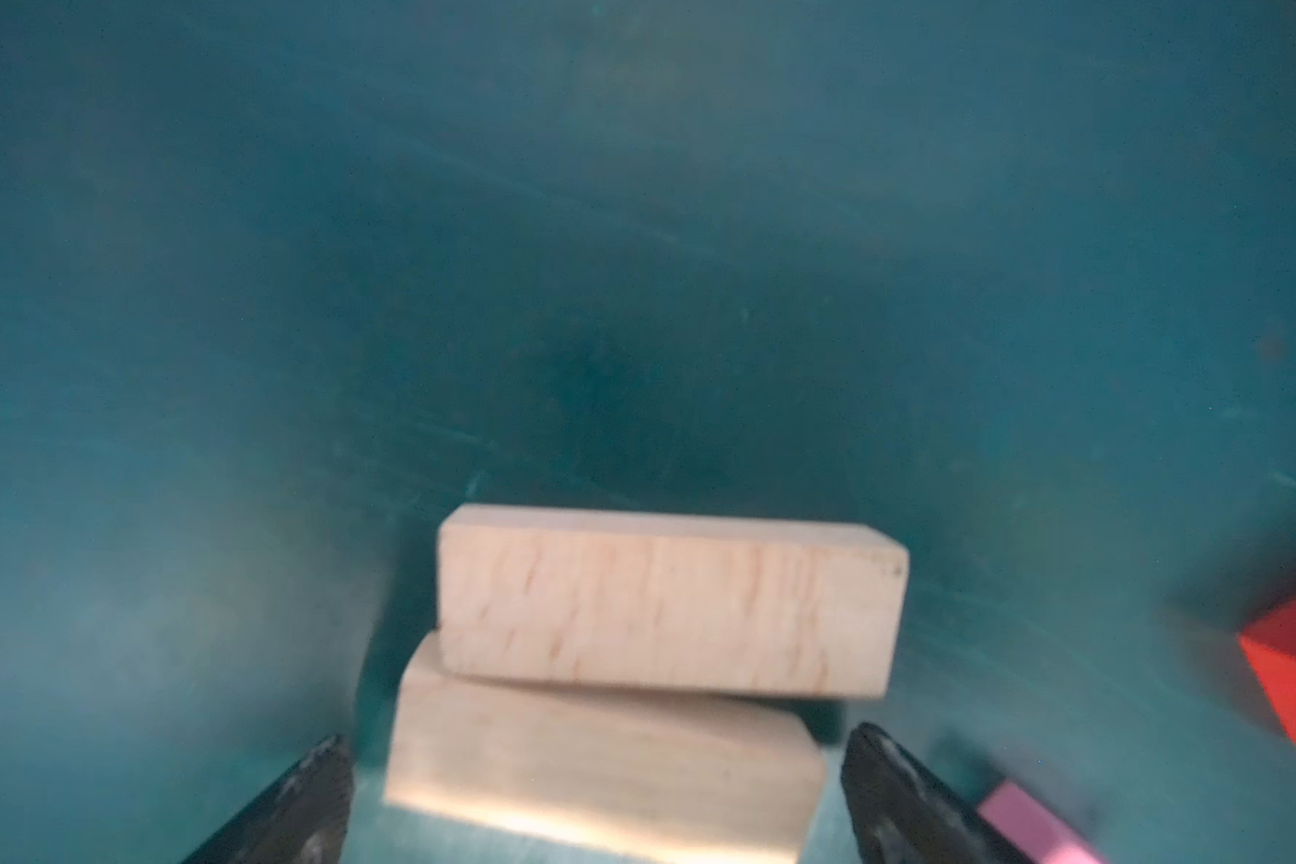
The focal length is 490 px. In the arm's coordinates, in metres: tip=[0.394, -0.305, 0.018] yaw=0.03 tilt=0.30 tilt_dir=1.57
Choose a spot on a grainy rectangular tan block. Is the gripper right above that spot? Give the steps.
Grainy rectangular tan block: at (571, 777)
Spot straight below the gripper: (592, 746)
Error right in the picture ≈ -0.004 m
Error up in the picture ≈ 0.003 m
Picture right, in the arm's axes = (cos(yaw), sin(yaw)) = (cos(0.03), sin(0.03)) = (1.000, 0.030)
Picture up, in the arm's axes = (-sin(yaw), cos(yaw)) = (-0.030, 1.000)
Move = error right × picture right + error up × picture up = -0.004 × (1.000, 0.030) + 0.003 × (-0.030, 1.000) = (-0.004, 0.003) m
Target = tip + move = (0.394, -0.305) + (-0.004, 0.003) = (0.390, -0.302) m
Distance to move = √((-0.004)² + 0.003²) = 0.005 m
Lined up (within 0.02 m)? 0.005 < 0.02, so yes
